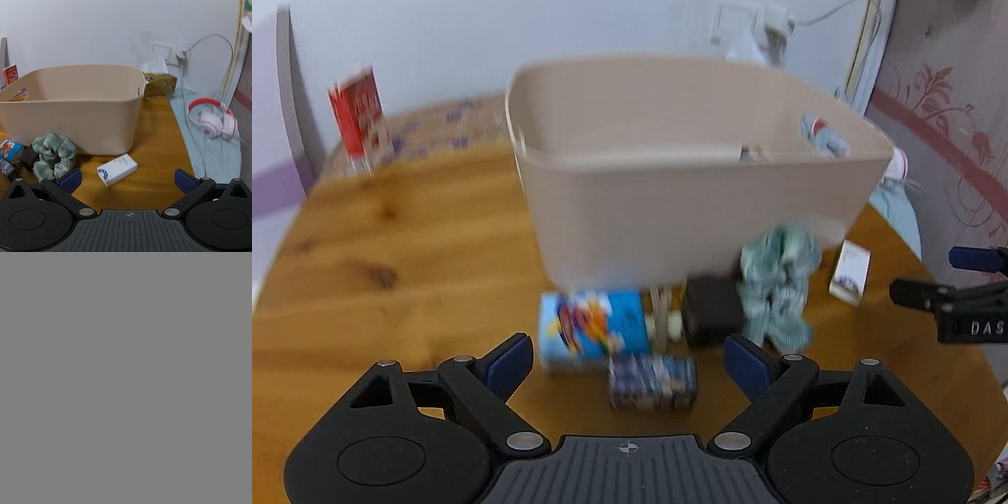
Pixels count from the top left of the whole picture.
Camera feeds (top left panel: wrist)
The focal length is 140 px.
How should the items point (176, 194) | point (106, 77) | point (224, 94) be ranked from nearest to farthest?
1. point (176, 194)
2. point (106, 77)
3. point (224, 94)

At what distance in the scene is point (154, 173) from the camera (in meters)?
0.23

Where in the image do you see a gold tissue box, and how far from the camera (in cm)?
(160, 83), 44.8 cm

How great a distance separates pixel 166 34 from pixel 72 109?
521 millimetres

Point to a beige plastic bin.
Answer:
(69, 116)

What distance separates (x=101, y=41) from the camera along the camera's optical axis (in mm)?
527

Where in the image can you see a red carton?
(10,75)

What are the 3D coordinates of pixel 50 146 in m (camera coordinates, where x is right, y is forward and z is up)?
(-0.109, 0.188, -0.028)

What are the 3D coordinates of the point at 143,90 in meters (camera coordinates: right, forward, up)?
(0.025, 0.205, 0.052)

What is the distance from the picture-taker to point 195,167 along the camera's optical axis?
35.9 centimetres

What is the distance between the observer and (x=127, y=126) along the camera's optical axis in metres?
0.20

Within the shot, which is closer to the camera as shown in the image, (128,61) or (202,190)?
(202,190)

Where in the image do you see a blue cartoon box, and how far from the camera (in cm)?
(9, 150), 21.3 cm

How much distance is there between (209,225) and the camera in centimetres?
4.0

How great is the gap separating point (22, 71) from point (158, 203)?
33.69 inches

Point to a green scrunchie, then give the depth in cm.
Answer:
(54, 155), 20.6 cm

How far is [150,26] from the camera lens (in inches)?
18.57

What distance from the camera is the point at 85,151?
234 millimetres

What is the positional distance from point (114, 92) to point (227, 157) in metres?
0.41

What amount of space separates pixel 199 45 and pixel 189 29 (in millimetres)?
84

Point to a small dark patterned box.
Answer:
[4,166]

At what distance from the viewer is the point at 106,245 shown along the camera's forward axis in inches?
1.40

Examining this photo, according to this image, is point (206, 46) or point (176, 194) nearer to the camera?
point (176, 194)
